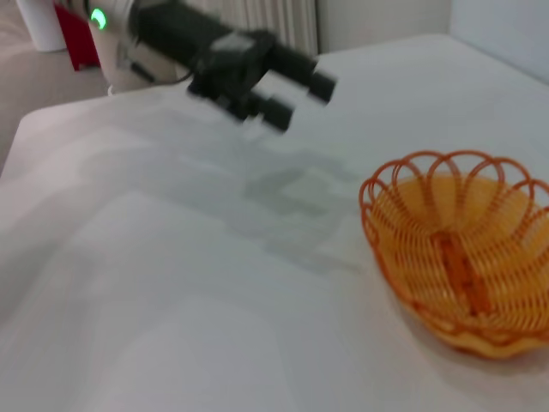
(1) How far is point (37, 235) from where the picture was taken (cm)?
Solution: 44.6
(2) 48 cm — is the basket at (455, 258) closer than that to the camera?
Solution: yep
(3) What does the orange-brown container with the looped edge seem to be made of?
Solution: It seems to be made of woven wicker or wicker-like plastic.
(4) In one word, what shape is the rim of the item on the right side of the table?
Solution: Oval
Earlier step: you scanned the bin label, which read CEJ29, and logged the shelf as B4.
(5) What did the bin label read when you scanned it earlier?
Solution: It read CEJ29.
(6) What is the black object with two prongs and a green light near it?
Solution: It is a robot gripper on the end of an arm.
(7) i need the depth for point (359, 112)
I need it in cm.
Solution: 58.0
